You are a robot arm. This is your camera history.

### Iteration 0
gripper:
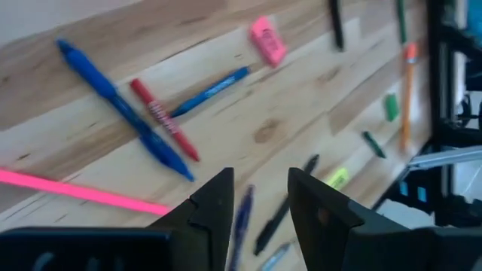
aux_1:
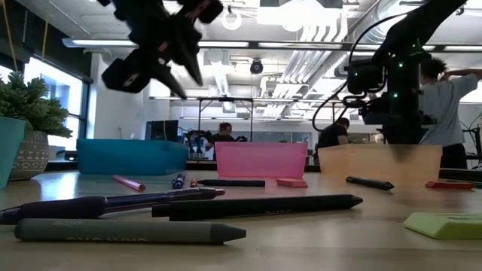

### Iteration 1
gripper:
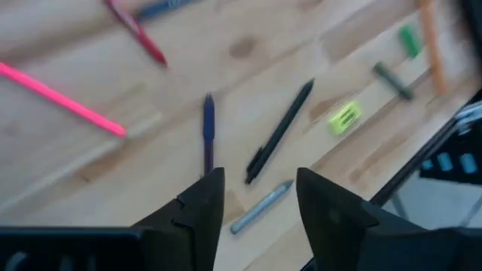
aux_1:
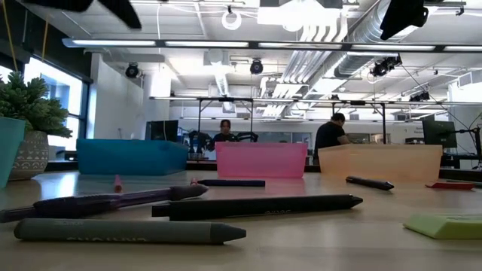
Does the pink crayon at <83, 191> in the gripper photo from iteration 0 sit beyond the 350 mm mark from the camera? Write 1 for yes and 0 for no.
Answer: 0

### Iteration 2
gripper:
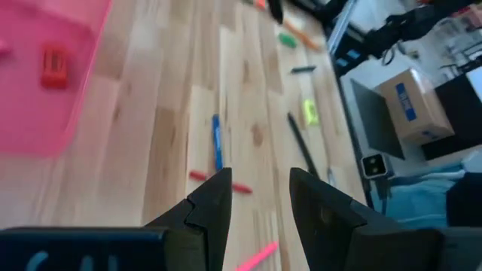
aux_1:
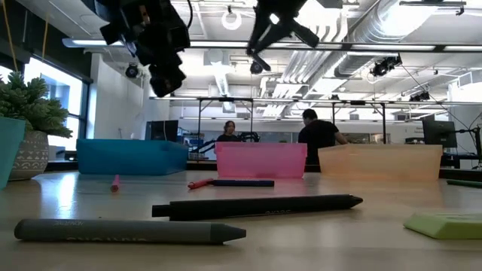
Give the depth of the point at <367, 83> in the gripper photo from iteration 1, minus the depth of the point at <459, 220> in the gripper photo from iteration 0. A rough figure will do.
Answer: -279 mm.
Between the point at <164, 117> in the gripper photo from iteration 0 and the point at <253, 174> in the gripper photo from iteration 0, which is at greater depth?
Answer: The point at <253, 174> in the gripper photo from iteration 0.
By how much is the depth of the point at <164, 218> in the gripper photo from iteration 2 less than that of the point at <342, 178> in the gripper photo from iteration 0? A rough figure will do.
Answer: 305 mm.
